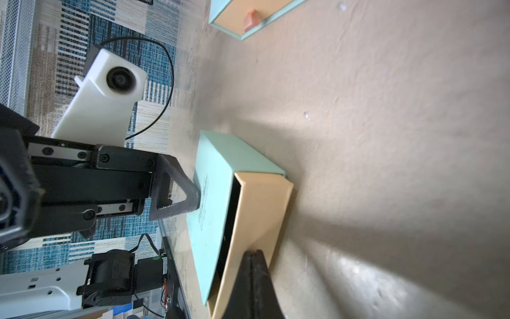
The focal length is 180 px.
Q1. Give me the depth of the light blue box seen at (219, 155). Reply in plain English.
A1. 12.2cm.

